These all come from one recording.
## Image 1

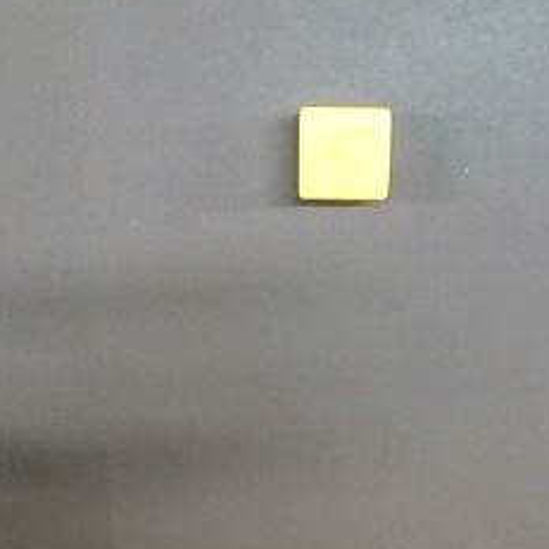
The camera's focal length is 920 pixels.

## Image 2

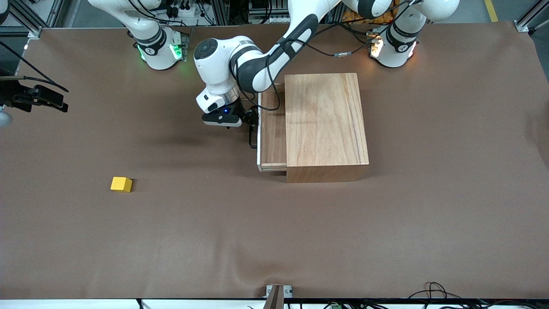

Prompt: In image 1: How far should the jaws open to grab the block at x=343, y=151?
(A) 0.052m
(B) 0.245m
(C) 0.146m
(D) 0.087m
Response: A

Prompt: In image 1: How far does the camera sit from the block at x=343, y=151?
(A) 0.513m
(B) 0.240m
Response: A

